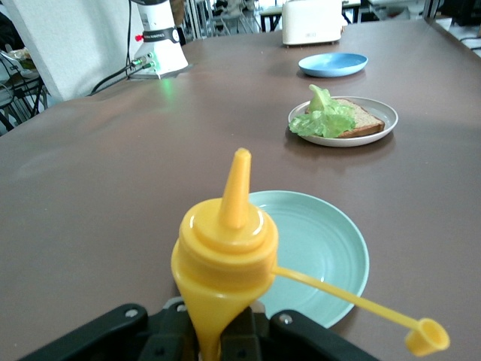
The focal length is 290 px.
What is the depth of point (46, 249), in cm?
38.6
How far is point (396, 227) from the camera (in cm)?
34.5
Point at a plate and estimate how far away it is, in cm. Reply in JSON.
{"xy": [323, 246], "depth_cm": 32.6}
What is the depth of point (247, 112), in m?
0.687
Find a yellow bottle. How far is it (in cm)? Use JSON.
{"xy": [224, 255], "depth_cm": 10.0}
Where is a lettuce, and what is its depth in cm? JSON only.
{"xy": [329, 118], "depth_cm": 50.3}
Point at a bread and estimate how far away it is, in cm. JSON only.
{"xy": [368, 124], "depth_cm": 51.4}
